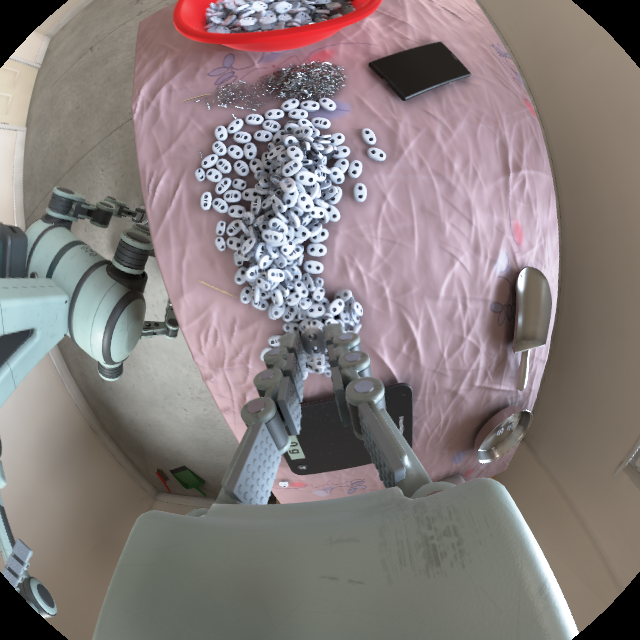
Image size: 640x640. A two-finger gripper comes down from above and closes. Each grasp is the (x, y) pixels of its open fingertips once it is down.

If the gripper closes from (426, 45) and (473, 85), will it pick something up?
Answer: No

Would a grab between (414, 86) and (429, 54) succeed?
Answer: No

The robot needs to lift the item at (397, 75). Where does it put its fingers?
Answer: [[402, 47], [444, 92]]

